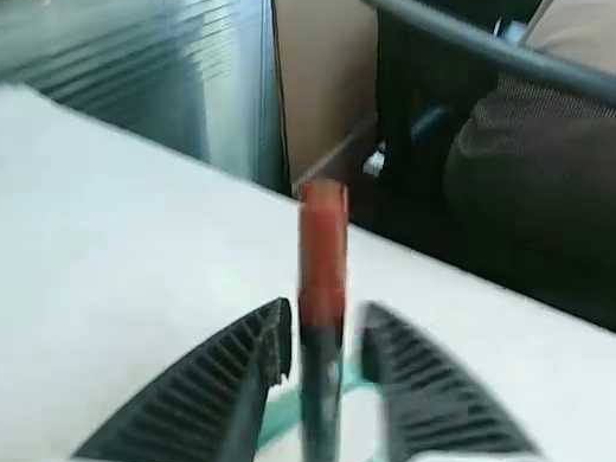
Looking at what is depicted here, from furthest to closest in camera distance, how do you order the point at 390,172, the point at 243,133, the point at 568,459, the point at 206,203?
the point at 243,133 → the point at 390,172 → the point at 206,203 → the point at 568,459

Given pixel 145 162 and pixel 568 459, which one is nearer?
pixel 568 459

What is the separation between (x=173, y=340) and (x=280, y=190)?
3.093 feet

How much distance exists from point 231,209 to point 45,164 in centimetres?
20.9

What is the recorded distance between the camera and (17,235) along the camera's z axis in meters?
0.494

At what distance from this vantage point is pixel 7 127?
62.4cm

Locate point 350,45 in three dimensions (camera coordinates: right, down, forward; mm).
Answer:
(102, -451, 1297)

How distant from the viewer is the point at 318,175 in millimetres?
1341

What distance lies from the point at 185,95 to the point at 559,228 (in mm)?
703

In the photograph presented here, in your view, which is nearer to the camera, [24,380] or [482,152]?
[24,380]

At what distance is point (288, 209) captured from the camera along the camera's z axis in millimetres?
540

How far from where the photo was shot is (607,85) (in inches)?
16.32

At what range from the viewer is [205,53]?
40.15 inches

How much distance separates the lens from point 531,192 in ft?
2.060

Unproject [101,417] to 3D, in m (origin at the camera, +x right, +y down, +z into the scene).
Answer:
(-0.139, 0.126, 0.366)

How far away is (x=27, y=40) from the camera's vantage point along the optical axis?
755 millimetres

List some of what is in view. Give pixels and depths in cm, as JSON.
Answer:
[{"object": "red cap", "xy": [322, 248], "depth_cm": 12.1}]

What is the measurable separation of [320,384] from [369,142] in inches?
56.16
